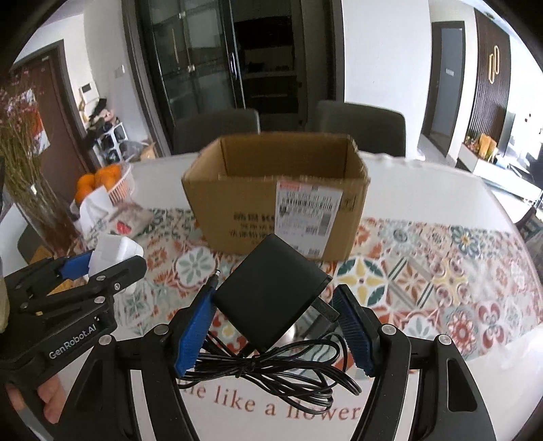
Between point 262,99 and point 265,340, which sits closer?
point 265,340

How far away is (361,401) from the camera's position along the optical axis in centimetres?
18.0

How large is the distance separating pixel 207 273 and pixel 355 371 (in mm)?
271

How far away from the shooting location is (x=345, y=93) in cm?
107.4

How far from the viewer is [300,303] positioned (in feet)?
0.310

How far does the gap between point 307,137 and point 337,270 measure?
8.78 inches

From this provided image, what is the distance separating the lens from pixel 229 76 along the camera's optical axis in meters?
1.176

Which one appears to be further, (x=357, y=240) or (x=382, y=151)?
(x=382, y=151)

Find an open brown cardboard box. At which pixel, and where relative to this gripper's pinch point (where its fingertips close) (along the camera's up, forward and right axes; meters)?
(278, 207), offset (0.068, 0.125, 0.004)

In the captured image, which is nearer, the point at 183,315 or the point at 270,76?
the point at 183,315

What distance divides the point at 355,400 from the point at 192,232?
0.404 m

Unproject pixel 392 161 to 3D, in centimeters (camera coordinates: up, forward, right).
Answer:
(21.7, 53.5, 35.7)

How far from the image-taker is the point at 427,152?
2.154 metres

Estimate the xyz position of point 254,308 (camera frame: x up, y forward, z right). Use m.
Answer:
(-0.036, 0.097, -0.010)

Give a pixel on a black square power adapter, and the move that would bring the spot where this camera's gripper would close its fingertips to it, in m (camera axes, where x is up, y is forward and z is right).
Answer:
[271,292], offset (0.008, -0.031, -0.002)

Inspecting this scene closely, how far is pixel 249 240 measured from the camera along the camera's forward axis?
312mm

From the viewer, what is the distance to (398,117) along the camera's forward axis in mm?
602

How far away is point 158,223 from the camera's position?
434 mm

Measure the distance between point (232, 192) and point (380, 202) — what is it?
1.083ft
